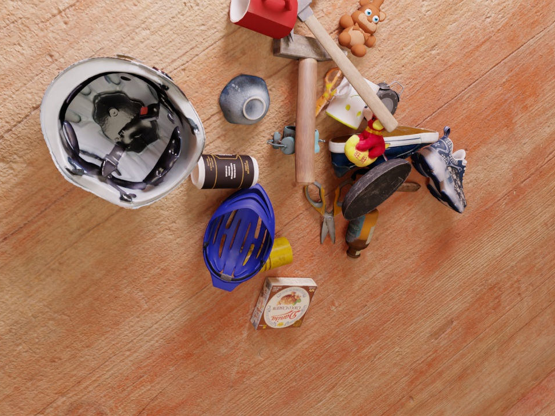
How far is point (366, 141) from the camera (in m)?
1.135
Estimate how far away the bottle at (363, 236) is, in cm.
140.7
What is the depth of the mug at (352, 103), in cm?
117.3
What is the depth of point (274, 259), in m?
1.240
